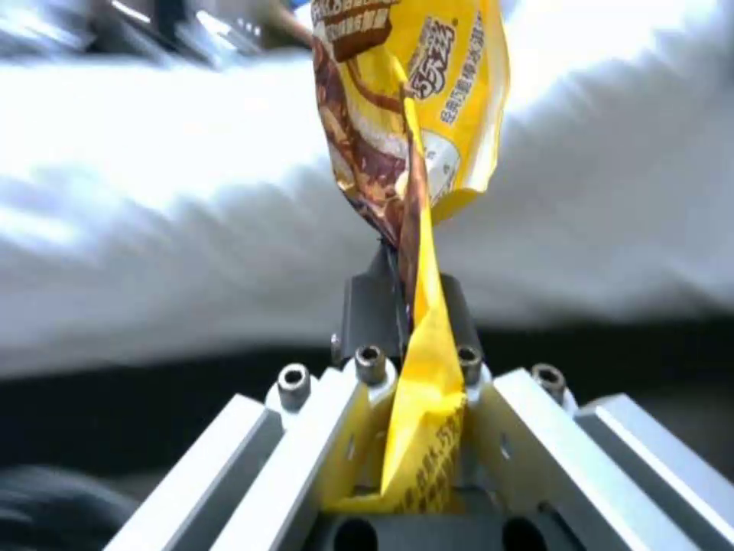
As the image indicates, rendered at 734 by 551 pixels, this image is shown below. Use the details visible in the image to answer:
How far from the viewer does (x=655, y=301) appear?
42.6 centimetres

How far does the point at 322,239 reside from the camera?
33.6cm

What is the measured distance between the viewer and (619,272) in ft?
1.37

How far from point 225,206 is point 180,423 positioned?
9.39 inches

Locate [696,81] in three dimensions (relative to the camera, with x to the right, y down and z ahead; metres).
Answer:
(0.337, -0.148, 0.380)

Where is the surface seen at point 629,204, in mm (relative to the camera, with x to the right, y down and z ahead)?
(287, -57, 405)

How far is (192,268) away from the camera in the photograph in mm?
314

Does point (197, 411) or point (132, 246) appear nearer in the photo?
point (132, 246)

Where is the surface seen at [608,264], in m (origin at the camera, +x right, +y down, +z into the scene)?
(0.269, -0.009, 0.413)

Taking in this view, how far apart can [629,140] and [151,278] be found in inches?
18.42

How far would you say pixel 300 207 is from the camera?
0.31 meters

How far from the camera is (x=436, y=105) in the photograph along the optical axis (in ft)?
0.40

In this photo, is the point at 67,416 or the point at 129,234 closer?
the point at 129,234

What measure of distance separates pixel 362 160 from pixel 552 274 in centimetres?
34.8

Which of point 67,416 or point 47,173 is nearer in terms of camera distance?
point 47,173

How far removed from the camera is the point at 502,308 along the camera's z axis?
16.01 inches

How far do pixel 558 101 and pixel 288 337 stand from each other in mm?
317

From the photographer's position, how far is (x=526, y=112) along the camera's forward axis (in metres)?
0.35

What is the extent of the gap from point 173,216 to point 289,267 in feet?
0.32

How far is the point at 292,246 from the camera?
328mm

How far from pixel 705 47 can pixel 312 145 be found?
0.41 m
